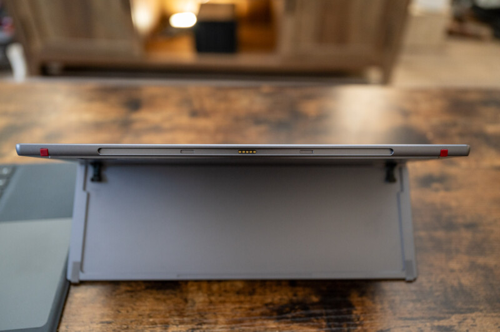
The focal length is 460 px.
point (x=360, y=135) rearward offset from point (x=33, y=227) ... 11.0 cm
which farther the gray tablet at (x=234, y=150) or the gray kickstand panel at (x=242, y=223) ... the gray kickstand panel
point (x=339, y=279) distance to camera ... 33.0 cm
camera range to point (x=214, y=208) ... 32.8 cm
real distance the gray tablet at (x=234, y=150) to the gray kickstand panel at (x=242, y=223) ... 7.0 cm
